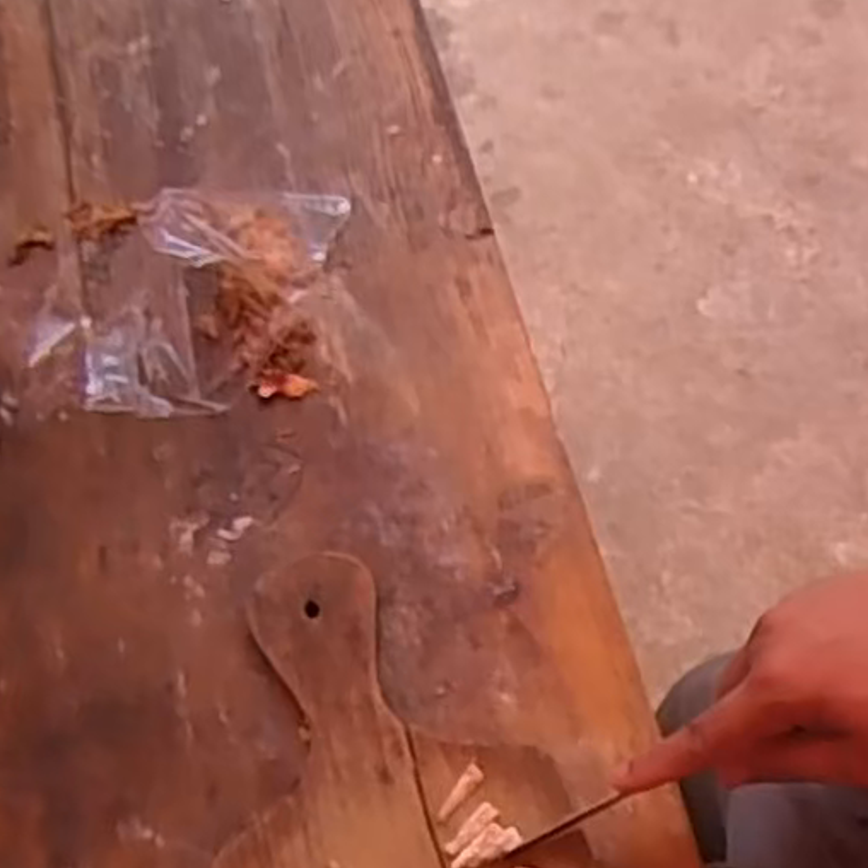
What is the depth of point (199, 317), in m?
0.559
